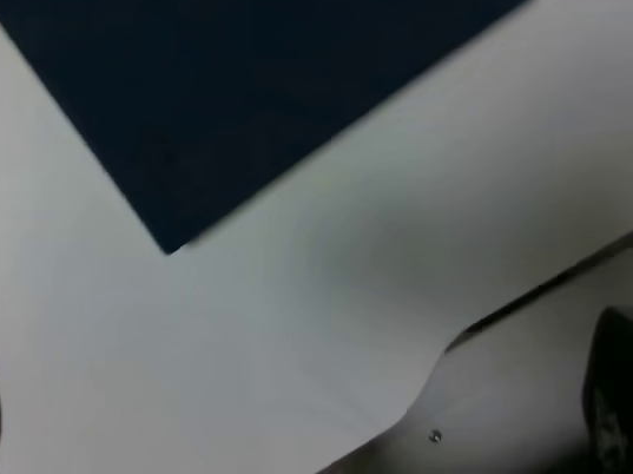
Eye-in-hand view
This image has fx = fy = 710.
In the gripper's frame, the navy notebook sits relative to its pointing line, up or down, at 7 mm up.
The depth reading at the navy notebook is 333 mm.
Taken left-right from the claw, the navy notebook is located 11 mm to the left.
